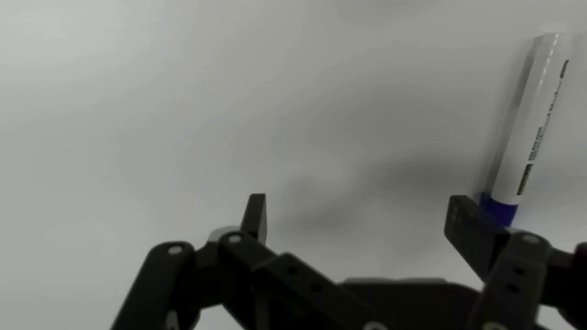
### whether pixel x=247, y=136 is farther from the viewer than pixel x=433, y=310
yes

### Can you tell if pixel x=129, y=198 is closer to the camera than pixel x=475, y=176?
no

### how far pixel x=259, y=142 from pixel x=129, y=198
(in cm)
11.3 cm

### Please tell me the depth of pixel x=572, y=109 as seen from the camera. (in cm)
18.7 cm

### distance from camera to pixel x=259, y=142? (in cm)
21.9 cm

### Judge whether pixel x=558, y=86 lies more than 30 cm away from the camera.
no

